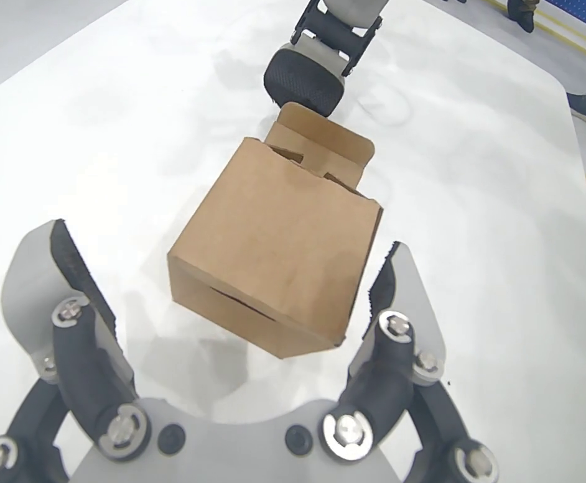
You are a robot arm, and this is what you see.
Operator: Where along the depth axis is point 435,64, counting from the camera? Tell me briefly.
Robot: Measured from the camera, point 435,64 is 16.5 inches away.
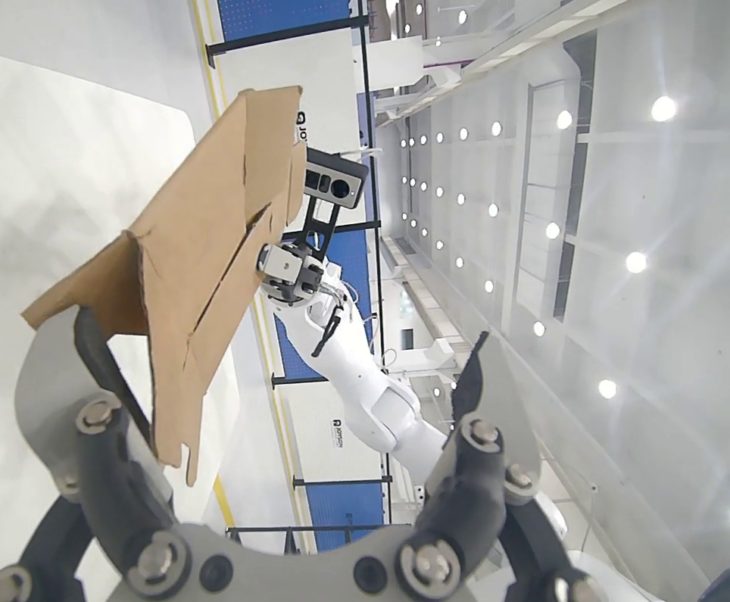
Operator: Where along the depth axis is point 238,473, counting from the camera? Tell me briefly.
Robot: Measured from the camera, point 238,473 is 89.1 inches away.
